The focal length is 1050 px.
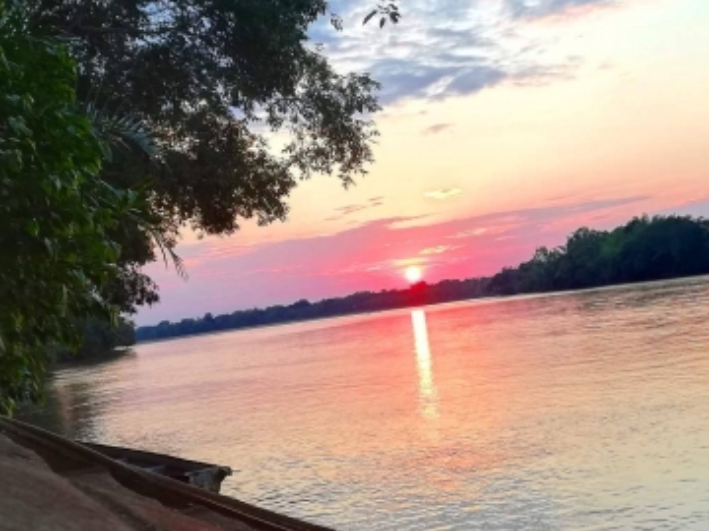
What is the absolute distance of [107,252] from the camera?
40.4 ft

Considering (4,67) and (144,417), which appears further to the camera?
(144,417)

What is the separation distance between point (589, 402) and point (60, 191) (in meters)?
26.7

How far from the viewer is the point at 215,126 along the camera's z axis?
1013 inches

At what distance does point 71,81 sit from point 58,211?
220 centimetres

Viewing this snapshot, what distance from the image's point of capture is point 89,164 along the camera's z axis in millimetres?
12223

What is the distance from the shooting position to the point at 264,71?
83.0ft

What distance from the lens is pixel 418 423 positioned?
37851 mm

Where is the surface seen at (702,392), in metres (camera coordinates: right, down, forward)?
(11.09, 4.04, 33.01)

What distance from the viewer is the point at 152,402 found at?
62.3 meters

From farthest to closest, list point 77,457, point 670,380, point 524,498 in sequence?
point 670,380 → point 524,498 → point 77,457

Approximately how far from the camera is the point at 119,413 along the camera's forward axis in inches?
2143

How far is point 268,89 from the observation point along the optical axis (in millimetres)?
25756

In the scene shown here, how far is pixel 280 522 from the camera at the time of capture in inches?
195

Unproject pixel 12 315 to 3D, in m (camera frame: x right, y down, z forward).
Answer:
(-3.69, 0.54, 11.72)

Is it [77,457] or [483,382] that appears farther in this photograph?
[483,382]

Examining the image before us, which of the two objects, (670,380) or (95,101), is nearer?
(95,101)

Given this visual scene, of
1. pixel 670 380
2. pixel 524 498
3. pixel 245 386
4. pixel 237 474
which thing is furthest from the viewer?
pixel 245 386

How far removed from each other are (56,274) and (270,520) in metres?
7.73

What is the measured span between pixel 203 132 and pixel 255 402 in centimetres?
3242

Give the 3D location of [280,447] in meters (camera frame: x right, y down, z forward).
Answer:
(-2.44, 6.11, 35.90)

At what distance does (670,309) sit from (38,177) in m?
72.5

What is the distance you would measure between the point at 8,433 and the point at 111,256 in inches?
313
